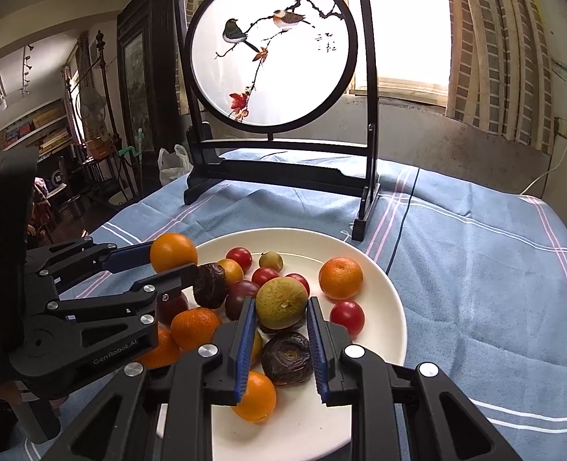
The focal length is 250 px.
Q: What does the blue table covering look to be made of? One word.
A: Fabric
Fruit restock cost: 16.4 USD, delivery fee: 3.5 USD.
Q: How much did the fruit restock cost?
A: 16.4 USD
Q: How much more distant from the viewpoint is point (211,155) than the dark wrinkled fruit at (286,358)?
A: roughly 33.4 cm
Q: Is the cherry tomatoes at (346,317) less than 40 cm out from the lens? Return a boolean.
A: true
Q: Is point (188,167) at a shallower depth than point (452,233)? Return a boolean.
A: false
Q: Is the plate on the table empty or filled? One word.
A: Filled
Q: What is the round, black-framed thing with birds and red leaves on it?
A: It's a decorative round screen panel on a black stand.
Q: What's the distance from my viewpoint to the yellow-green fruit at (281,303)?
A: roughly 11.4 cm
